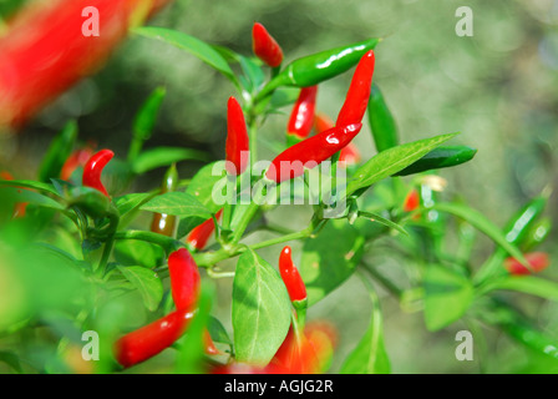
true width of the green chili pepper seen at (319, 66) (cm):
1
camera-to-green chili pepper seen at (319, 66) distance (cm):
30
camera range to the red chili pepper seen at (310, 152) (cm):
27
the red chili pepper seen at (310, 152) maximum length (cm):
3
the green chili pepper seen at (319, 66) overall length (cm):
4
